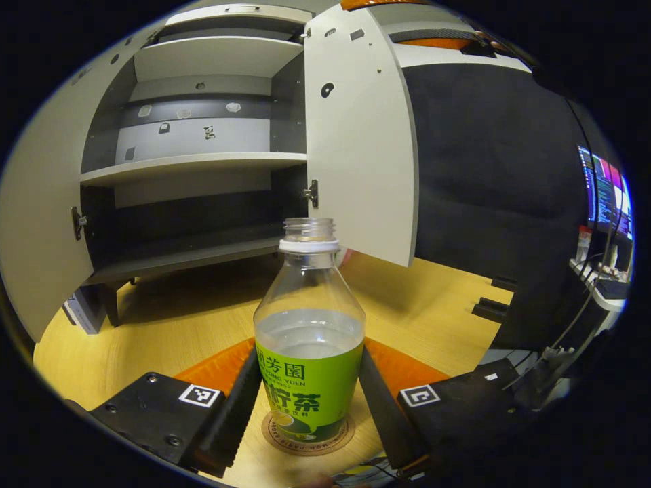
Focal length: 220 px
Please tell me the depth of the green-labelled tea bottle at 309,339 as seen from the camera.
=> Roughly 9.0 cm.
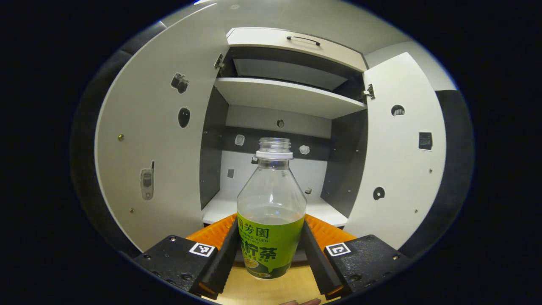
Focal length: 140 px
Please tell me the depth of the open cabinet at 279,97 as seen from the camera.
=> Roughly 41.7 cm.
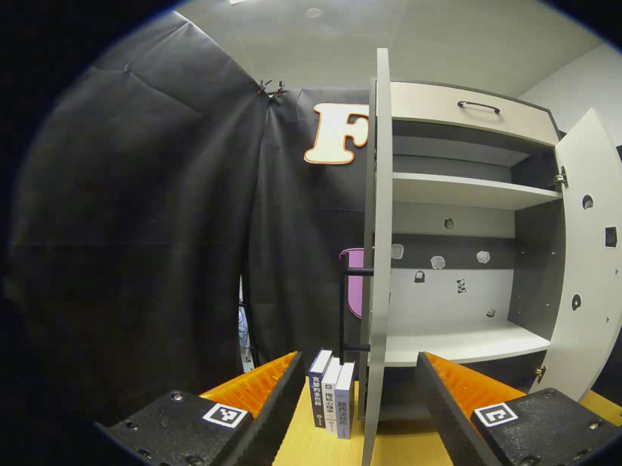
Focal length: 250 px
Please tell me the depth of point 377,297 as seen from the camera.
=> Roughly 19.0 cm.
